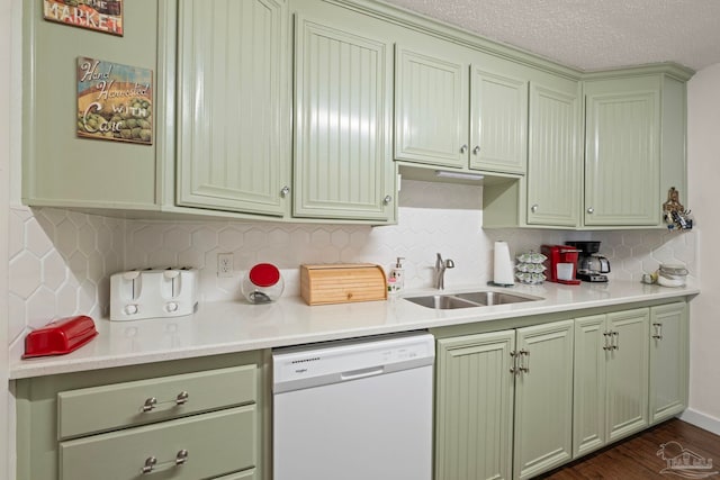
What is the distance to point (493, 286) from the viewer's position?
2.29 m

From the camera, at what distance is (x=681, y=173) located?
231cm

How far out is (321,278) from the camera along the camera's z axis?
1.65 metres

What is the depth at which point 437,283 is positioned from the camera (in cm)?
217

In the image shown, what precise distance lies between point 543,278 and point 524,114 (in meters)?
1.15

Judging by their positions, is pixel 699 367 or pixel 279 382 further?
pixel 699 367

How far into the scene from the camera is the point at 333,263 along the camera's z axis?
190cm

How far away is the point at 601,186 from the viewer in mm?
2256

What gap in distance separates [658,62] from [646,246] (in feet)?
4.20

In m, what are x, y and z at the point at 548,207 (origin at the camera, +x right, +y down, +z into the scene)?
(1.21, -0.21, 2.14)

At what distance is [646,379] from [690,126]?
1768 mm

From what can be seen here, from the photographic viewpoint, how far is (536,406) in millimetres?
1643

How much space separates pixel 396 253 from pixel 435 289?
0.35 metres

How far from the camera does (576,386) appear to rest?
1.77 metres

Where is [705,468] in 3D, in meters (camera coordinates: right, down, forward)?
(1.90, 1.26, 1.83)

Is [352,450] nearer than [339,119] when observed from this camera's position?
Yes

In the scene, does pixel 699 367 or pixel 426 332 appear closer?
pixel 426 332

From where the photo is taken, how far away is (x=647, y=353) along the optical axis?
2.03 metres

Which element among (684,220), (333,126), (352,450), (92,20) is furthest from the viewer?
(684,220)

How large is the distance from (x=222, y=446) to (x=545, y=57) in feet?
8.58

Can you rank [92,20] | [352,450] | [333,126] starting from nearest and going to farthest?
[92,20]
[352,450]
[333,126]

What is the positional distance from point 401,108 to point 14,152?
1.42 metres

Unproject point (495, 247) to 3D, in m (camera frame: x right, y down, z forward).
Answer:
(0.93, 0.05, 2.29)
